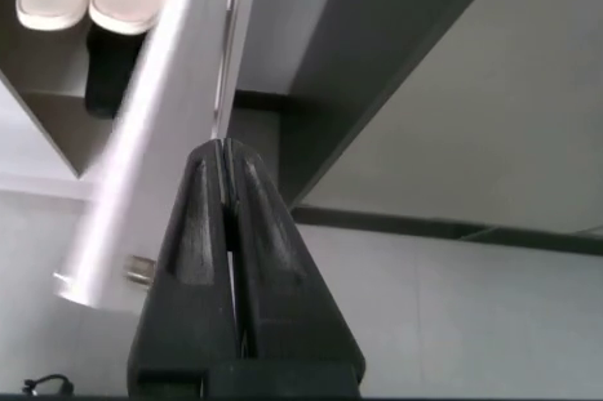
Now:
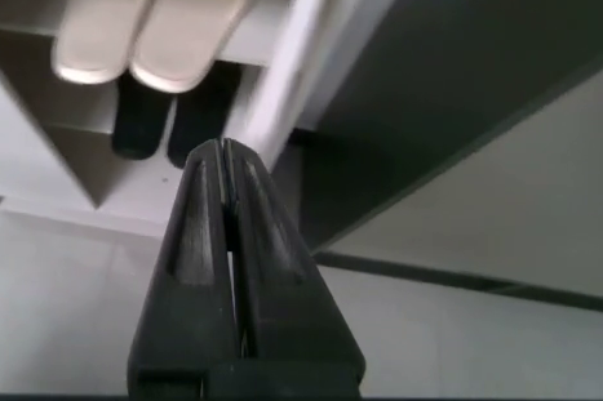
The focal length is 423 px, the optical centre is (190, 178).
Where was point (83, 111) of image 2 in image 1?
[57, 76]
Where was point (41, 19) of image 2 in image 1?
out of view
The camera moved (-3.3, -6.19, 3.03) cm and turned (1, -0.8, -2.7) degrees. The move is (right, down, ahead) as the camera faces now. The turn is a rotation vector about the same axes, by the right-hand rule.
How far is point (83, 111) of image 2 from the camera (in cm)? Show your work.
In image 1: (57, 76)
Lens distortion: small
With the camera's turn undone = (57, 76) rotated by (-1, 0.8, 2.7) degrees = (69, 78)
Disparity in y = 78 - 111 = -33 px
Pixels from centre = 78 - 178 = -100 px
Depth = (focal length · move down - pixels from centre · move ahead) / disparity = (423 · (-6.19) - (-100) · 3.03) / (-33) = (-2618.37 - (-303)) / (-33) = -2315.37 / (-33) = 70.2 cm
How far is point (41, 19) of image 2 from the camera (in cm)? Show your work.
In image 1: out of view, so can't triangulate
Estimated depth ≈ 46.8 cm
